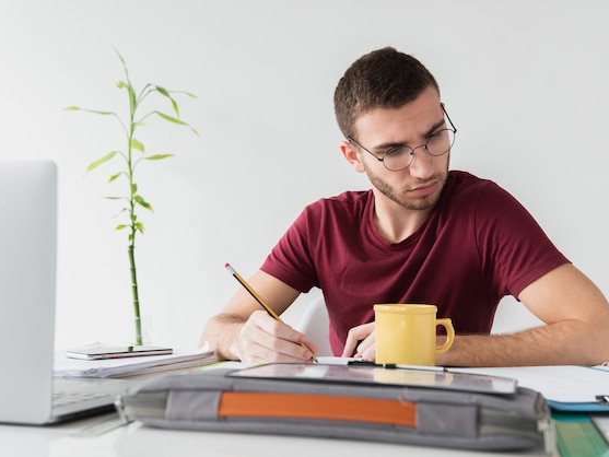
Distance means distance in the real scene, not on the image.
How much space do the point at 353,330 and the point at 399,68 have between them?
729mm

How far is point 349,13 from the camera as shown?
303cm

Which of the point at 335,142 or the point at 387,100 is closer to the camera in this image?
the point at 387,100

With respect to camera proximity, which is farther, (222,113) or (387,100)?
(222,113)

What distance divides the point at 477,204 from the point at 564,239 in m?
1.13

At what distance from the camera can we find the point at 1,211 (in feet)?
2.55

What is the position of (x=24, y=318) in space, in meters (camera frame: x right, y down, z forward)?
(-0.29, 0.09, 0.77)

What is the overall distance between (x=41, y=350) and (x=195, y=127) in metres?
2.51

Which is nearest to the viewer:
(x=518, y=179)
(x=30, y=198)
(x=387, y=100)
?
(x=30, y=198)

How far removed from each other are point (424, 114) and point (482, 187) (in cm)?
26

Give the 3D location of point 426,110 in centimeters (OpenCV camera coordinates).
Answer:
(29, -28, 176)

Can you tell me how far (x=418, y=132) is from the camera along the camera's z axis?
1.74m

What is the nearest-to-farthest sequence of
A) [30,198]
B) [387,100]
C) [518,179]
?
[30,198], [387,100], [518,179]

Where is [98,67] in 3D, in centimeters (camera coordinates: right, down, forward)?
(-92, -73, 336)

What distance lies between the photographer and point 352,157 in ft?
6.67

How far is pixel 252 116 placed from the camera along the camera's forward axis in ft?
10.3

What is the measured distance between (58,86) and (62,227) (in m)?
0.64

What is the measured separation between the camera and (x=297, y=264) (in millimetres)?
2020

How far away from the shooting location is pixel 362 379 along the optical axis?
0.75 meters

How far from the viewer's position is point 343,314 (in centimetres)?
195

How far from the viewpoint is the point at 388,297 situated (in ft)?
6.17

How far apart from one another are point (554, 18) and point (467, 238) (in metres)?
1.39

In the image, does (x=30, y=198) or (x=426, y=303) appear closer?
(x=30, y=198)
